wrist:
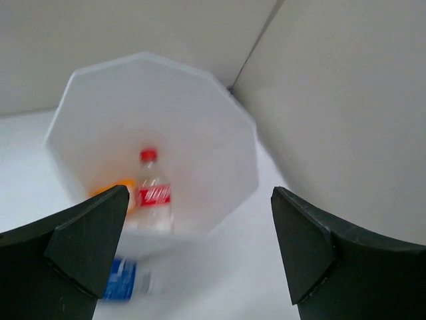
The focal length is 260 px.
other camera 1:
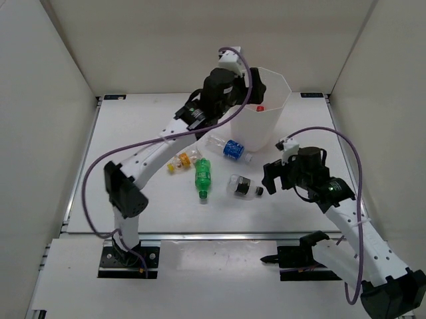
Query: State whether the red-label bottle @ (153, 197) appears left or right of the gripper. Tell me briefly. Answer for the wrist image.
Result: Left, judging by the image.
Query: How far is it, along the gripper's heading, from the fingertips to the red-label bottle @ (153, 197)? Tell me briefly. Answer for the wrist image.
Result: 0.175 m forward.
